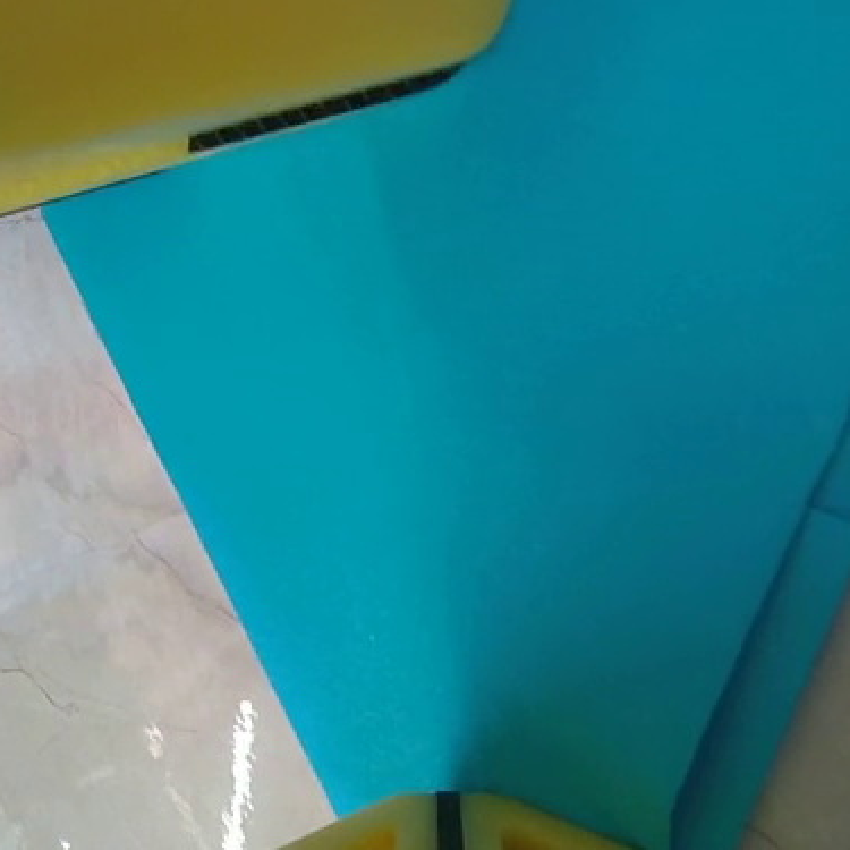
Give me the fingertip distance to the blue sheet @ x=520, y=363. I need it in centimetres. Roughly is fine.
The blue sheet @ x=520, y=363 is located 5 centimetres from the end effector's fingertips.

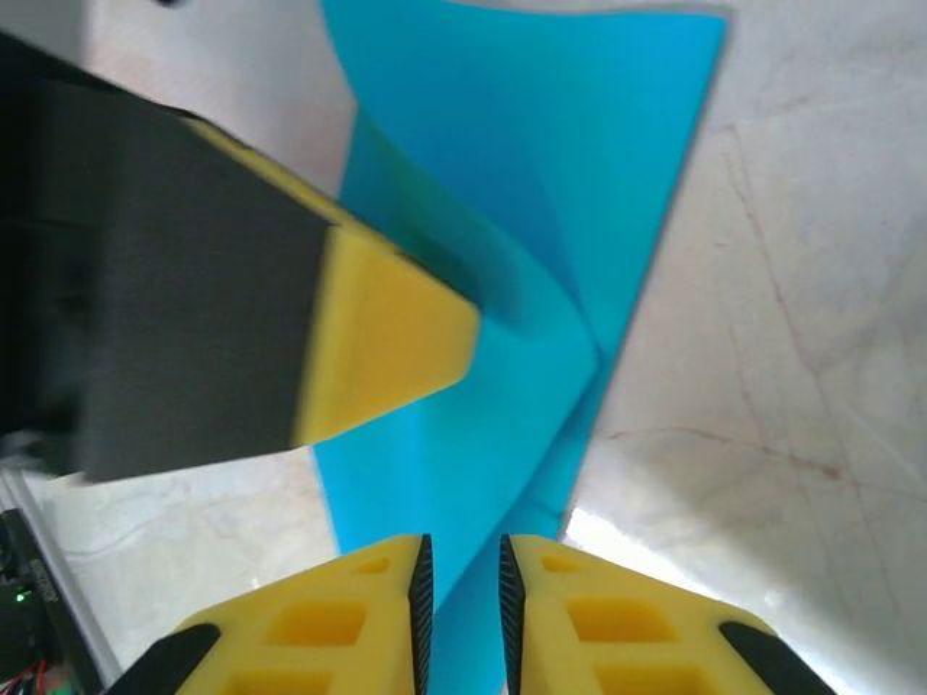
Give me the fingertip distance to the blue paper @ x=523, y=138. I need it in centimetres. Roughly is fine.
The blue paper @ x=523, y=138 is located 8 centimetres from the end effector's fingertips.

